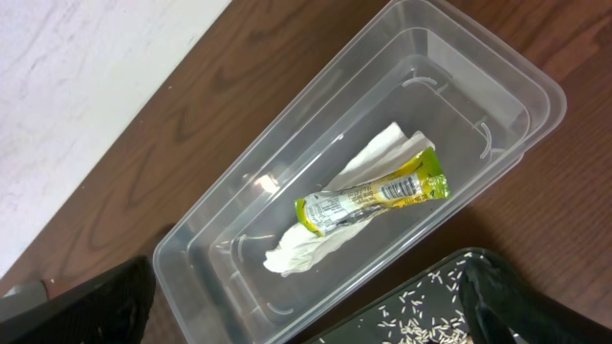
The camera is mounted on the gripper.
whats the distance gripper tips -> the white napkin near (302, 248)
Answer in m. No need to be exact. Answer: That's about 0.22 m.
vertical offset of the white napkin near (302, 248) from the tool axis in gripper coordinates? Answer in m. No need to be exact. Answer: Move 0.13 m down.
